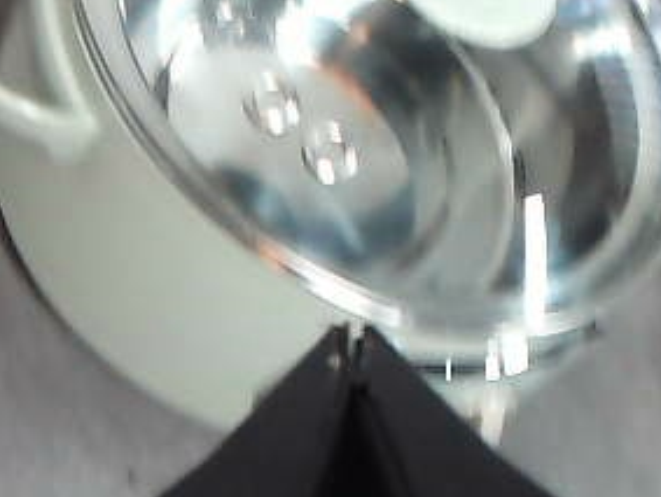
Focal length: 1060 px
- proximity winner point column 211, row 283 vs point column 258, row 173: point column 211, row 283
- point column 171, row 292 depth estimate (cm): 32
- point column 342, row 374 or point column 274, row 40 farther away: point column 274, row 40
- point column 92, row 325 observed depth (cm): 37
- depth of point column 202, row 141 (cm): 41
